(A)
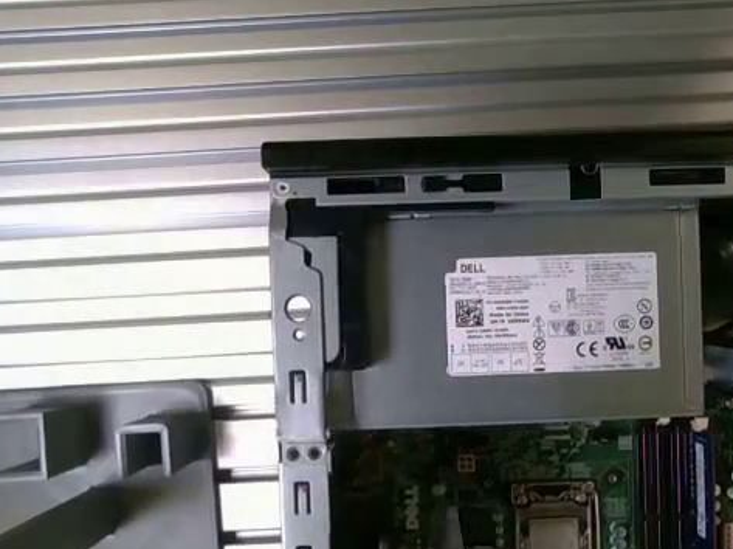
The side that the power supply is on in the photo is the right.
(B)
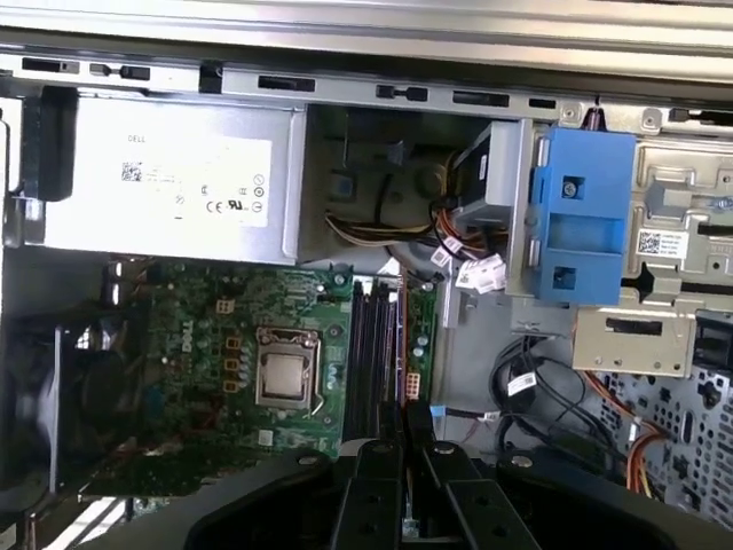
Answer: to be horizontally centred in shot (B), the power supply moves right.
